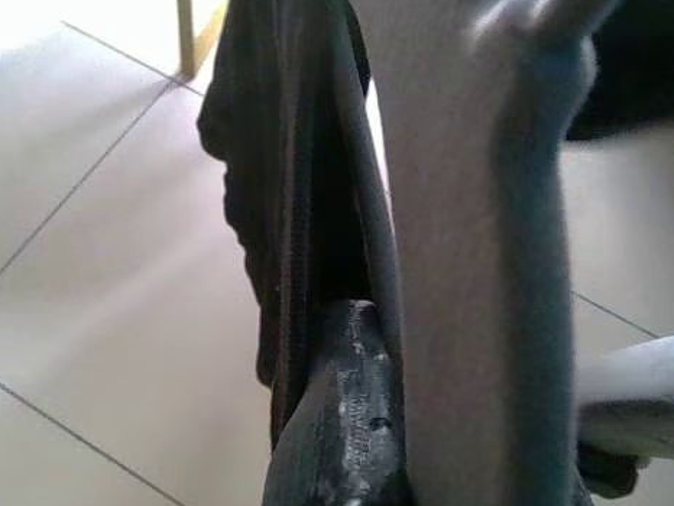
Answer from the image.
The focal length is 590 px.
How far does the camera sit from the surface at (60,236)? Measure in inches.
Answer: approx. 34.4 in
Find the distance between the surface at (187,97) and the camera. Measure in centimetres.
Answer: approx. 99.5 cm
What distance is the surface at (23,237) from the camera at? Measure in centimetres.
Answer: approx. 86.8 cm
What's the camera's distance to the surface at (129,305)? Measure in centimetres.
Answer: approx. 84.5 cm
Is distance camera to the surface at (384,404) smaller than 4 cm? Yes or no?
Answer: no
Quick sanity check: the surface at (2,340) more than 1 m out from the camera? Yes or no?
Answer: no
